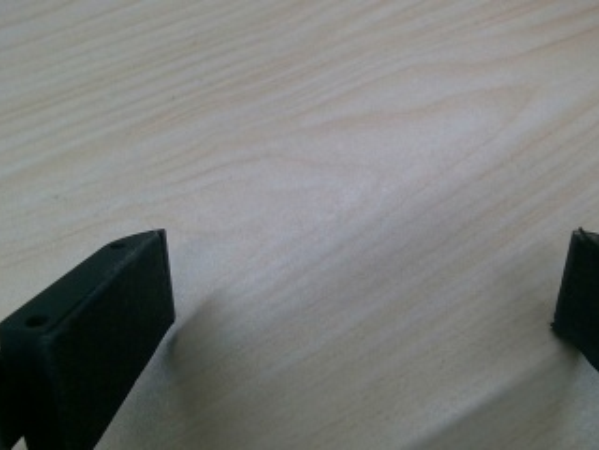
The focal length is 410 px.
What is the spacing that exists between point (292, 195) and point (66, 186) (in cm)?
6.9

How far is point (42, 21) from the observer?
0.549 ft

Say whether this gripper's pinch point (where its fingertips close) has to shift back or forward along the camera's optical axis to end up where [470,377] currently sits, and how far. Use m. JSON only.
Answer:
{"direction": "back", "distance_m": 0.023}

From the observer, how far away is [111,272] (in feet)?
0.233

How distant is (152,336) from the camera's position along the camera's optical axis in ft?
0.273

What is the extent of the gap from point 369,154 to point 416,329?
5.3 centimetres

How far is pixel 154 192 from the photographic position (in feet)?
0.403

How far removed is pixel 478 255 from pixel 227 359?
0.068 m

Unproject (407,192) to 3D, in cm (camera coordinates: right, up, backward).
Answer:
(3.1, 0.9, -11.4)

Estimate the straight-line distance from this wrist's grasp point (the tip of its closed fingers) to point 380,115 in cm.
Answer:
4.6

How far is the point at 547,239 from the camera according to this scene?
0.103 meters

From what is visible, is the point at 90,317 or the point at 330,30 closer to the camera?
the point at 90,317

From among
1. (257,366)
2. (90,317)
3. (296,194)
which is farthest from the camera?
(296,194)

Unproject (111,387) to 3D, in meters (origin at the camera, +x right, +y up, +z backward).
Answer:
(-0.031, -0.027, -0.070)

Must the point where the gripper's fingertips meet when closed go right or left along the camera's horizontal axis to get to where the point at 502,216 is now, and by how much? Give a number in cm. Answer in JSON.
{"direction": "right", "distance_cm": 3.8}

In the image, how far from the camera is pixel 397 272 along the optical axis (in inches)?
4.05

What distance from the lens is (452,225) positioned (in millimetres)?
107

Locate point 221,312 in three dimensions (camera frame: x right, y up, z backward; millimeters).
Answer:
(-19, -22, -104)

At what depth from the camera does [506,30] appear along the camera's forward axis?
139mm

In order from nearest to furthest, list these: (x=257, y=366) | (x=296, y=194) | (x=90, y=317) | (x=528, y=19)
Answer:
(x=90, y=317), (x=257, y=366), (x=296, y=194), (x=528, y=19)

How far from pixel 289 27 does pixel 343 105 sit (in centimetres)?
4.4

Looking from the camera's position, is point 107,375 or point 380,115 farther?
point 380,115

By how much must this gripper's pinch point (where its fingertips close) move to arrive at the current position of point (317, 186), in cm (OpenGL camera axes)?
(-1.2, 1.9, -0.5)

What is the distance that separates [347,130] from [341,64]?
2.9 centimetres

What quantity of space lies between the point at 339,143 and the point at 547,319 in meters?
0.074

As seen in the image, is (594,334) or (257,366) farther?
(257,366)

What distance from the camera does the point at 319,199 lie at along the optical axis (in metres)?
0.115
